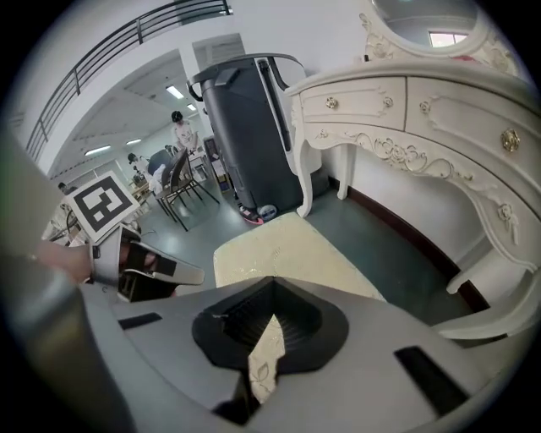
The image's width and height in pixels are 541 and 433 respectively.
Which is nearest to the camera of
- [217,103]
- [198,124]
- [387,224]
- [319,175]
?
[217,103]

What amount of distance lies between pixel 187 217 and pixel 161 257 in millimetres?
1573

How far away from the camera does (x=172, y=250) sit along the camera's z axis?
1039mm

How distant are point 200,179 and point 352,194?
8.359 feet

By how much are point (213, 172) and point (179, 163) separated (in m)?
0.494

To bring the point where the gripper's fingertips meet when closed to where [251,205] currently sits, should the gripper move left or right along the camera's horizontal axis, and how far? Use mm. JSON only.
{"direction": "left", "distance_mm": 147}

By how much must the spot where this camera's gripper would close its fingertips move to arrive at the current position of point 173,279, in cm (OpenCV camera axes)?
(-11.0, 2.1, 1.2)

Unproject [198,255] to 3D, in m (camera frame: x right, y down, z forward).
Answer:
(-0.610, 0.320, 0.925)

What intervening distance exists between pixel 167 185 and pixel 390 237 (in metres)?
2.052

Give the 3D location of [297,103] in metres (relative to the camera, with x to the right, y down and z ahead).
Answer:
(0.100, -0.466, 0.425)

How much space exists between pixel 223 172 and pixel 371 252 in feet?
5.160

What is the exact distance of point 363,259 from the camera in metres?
0.605

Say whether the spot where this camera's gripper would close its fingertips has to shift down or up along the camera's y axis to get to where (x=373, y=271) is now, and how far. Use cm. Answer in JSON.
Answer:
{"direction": "down", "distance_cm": 24.0}

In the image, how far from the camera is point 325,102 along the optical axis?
299 millimetres

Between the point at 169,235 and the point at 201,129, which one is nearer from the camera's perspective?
the point at 169,235

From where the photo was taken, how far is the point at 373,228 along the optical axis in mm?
713

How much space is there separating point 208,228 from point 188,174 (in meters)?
0.594

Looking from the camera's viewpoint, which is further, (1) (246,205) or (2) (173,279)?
(1) (246,205)

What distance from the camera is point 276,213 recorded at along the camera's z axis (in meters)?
0.966

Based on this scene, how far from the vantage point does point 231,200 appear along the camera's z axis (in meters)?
1.395

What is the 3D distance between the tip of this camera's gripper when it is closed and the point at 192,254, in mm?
1120

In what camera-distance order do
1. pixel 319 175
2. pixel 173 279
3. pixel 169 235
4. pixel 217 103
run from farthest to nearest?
1. pixel 169 235
2. pixel 319 175
3. pixel 217 103
4. pixel 173 279

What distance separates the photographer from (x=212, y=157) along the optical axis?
1.266 metres

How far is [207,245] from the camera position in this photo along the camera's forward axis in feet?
3.226

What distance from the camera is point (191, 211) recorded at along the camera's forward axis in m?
1.455

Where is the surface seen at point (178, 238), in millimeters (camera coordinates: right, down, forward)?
(-985, 235, 1143)

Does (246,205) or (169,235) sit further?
(169,235)
